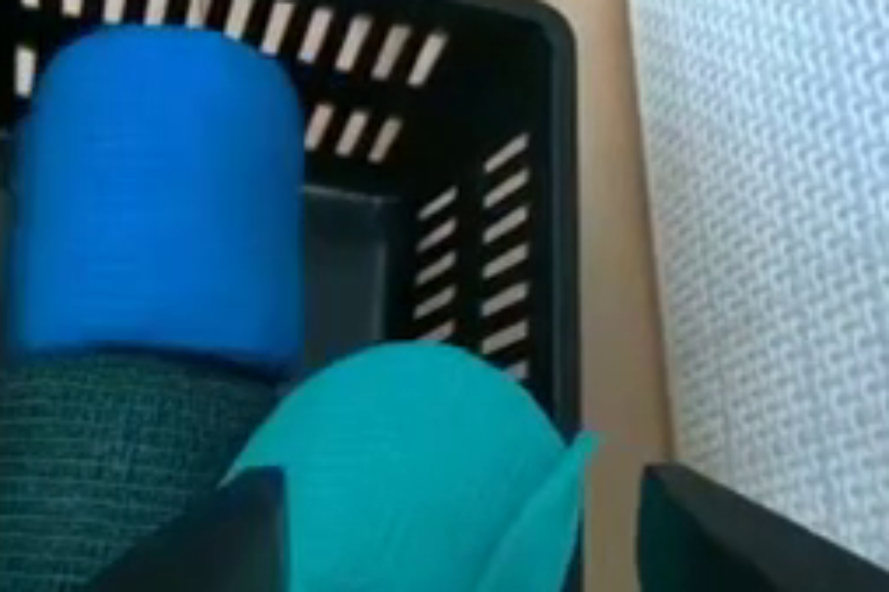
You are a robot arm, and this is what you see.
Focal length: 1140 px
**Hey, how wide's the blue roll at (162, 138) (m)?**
0.05 m.

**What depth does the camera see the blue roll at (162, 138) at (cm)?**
17 cm.

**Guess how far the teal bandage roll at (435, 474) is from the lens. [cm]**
13 cm.

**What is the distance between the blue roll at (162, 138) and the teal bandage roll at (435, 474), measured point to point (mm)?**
72 mm.

